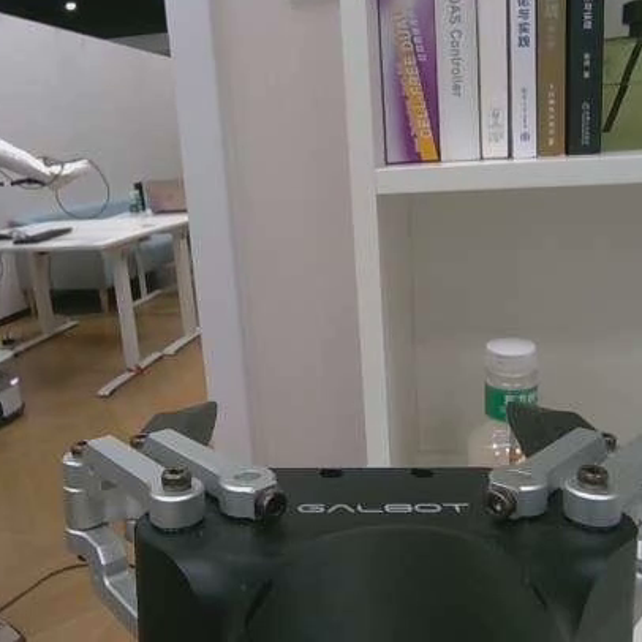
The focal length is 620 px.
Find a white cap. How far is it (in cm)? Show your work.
Position in the image: (509, 356)
Endpoints: (487, 357), (536, 357)
Span in pixels = 536 − 487 = 49 px
Actual span ≈ 3.6 cm
Distance from the camera = focal length × actual span ÷ span in pixels = 620 × 3.6 ÷ 49 = 45.6 cm
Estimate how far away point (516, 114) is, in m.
0.462
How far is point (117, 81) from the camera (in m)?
5.340
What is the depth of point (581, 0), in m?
0.436
